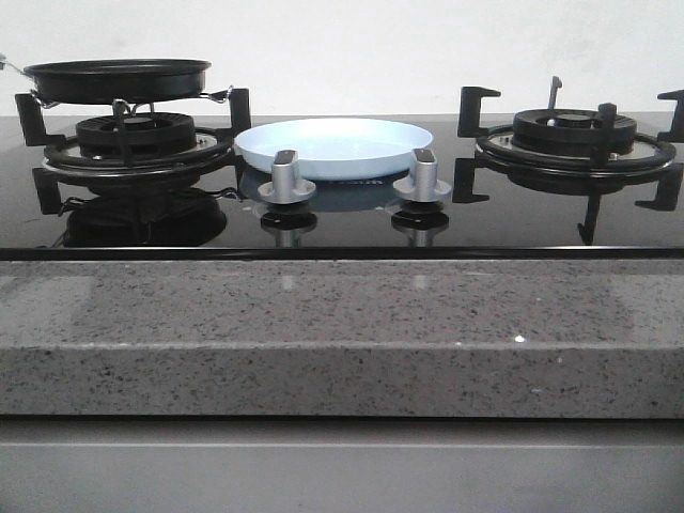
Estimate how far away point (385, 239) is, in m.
0.861
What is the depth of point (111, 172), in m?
0.460
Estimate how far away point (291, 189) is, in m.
0.350
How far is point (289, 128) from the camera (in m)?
0.562
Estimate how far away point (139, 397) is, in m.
0.246
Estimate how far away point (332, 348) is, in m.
0.234
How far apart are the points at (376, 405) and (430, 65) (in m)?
0.628
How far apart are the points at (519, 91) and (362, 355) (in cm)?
65.9
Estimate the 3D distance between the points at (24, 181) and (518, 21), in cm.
79.0
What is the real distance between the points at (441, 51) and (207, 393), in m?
0.652
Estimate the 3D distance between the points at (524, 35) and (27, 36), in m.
0.715
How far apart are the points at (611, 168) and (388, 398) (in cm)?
31.4
